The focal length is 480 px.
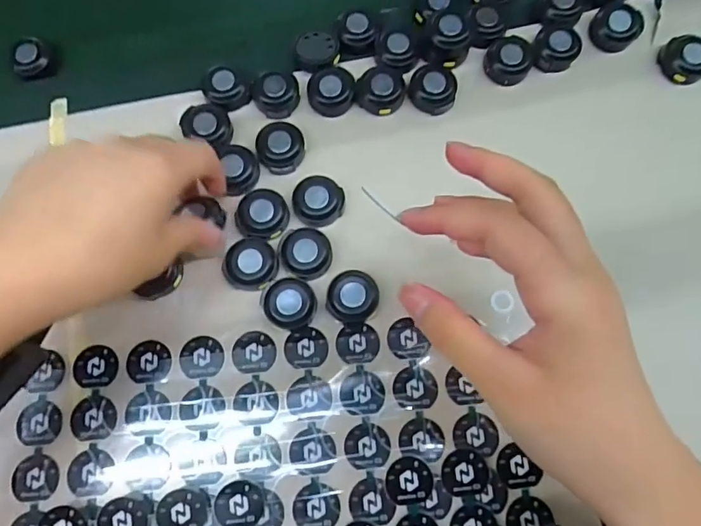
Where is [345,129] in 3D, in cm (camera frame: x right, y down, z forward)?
(-0.3, -8.5, 30.9)

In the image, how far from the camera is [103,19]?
13.61 inches

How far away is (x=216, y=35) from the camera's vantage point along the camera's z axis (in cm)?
33.4

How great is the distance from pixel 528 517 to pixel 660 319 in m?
0.222

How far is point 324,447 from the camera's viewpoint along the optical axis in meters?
0.258

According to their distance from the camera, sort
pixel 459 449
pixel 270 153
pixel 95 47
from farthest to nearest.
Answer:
pixel 95 47 → pixel 270 153 → pixel 459 449

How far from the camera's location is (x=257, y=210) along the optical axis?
0.920 feet

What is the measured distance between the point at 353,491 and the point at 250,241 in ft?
0.485

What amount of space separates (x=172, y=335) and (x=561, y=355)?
0.206m

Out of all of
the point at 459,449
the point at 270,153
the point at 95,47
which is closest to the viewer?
the point at 459,449

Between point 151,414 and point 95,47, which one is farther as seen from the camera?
point 95,47

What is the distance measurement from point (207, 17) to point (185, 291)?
0.202 m

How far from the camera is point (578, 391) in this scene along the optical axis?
156mm

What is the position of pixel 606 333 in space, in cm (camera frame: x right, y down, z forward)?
(8.1, 2.2, 15.3)

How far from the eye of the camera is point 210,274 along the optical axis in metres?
0.283

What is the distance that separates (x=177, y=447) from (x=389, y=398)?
0.382 feet

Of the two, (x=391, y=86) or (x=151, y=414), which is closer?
(x=151, y=414)

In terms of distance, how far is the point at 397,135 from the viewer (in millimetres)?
309

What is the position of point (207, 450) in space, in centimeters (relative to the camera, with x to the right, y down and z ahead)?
(-7.6, 10.0, 25.6)

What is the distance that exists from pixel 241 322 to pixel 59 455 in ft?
0.384

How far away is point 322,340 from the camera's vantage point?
273 millimetres

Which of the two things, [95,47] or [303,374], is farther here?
[95,47]

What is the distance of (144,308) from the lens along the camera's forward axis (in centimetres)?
27.8
